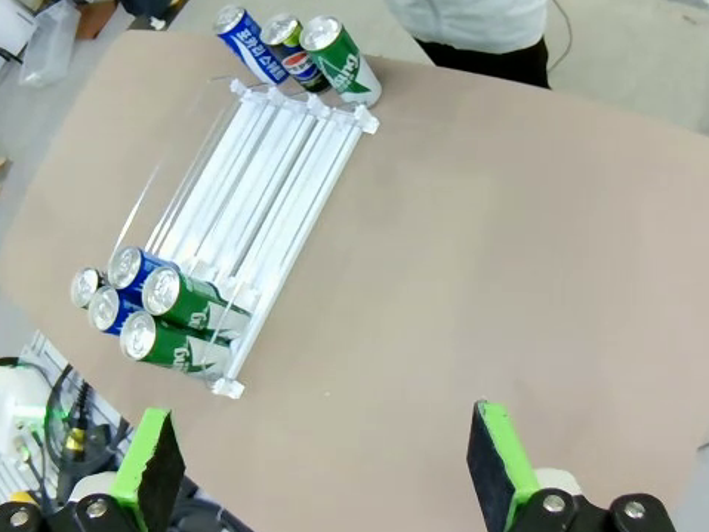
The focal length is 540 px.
(1) Find the difference in distance from the camera, pixel <0, 137> versus pixel <191, 417>. Give it in centimeters. Reply in plain English.
Solution: Roughly 237.6 cm.
(2) Find the difference in distance from the camera, pixel <58, 24> versus pixel <527, 440>. Give it in centimeters. Reply in plain English.
Solution: Roughly 225.4 cm.
(3) Find the difference in distance from the camera, pixel <184, 119> versus pixel <364, 387>. Give it in centimeters. Reply in plain English.
Solution: Roughly 25.0 cm.
